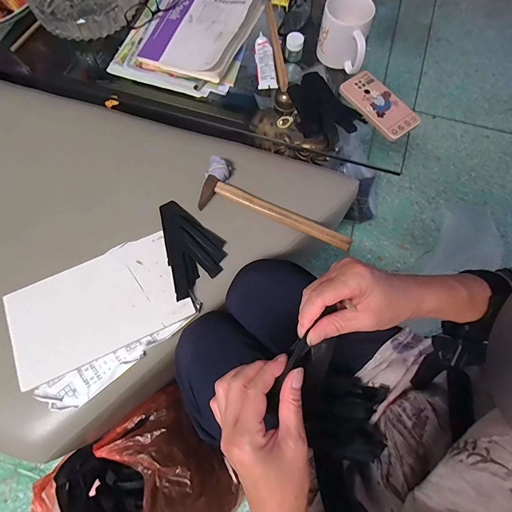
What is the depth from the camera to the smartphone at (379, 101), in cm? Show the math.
Opposite edges: (349, 78), (407, 132)
True size parallel to the image plane ≈ 15.6 cm
Size in pixels = √((407 − 349)² + (132 − 78)²) = 79 px
Focal length ≈ 310 px
Distance = focal length × true size / size in pixels = 310 × 15.6 / 79 = 61.2 cm
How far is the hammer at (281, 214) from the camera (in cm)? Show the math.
Opposite edges: (199, 197), (351, 239)
True size parallel to the image plane ≈ 29.3 cm
Size in pixels = √((351 − 199)² + (239 − 197)²) = 158 px
Distance = focal length × true size / size in pixels = 310 × 29.3 / 158 = 57.5 cm
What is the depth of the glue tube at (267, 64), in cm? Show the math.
Opposite edges: (261, 31), (267, 89)
True size parallel to the image plane ≈ 12.1 cm
Size in pixels = √((267 − 261)² + (89 − 31)²) = 58 px
Distance = focal length × true size / size in pixels = 310 × 12.1 / 58 = 64.7 cm
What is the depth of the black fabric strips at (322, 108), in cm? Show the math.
Opposite edges: (304, 74), (350, 133)
True size parallel to the image plane ≈ 14.0 cm
Size in pixels = √((350 − 304)² + (133 − 74)²) = 75 px
Distance = focal length × true size / size in pixels = 310 × 14.0 / 75 = 57.9 cm
